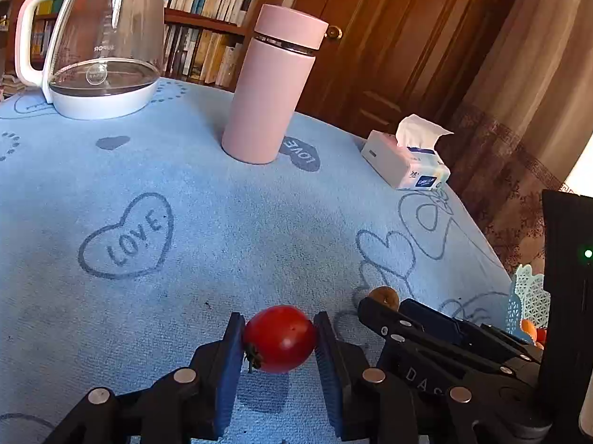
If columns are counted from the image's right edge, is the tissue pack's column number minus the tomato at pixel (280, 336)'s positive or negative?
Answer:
Negative.
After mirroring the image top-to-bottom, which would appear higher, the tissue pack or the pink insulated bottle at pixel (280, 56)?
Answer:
The tissue pack.
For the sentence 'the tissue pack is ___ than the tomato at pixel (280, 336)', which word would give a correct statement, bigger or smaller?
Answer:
Bigger.
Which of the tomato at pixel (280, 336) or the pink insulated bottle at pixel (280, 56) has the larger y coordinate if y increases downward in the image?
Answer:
The tomato.
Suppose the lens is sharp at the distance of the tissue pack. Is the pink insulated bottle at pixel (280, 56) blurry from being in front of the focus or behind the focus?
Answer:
In front of the focus.
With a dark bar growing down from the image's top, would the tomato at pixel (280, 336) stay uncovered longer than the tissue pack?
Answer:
Yes.
